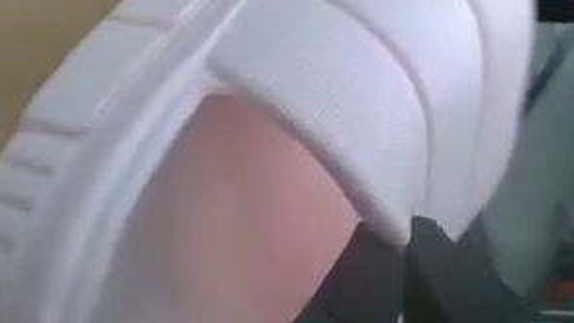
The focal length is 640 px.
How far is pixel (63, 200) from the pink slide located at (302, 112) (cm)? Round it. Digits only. 3
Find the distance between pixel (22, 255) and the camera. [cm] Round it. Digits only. 9
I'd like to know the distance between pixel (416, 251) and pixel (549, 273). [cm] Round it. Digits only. 273
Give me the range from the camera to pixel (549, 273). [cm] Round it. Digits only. 256
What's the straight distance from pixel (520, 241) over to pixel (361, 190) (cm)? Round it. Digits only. 243
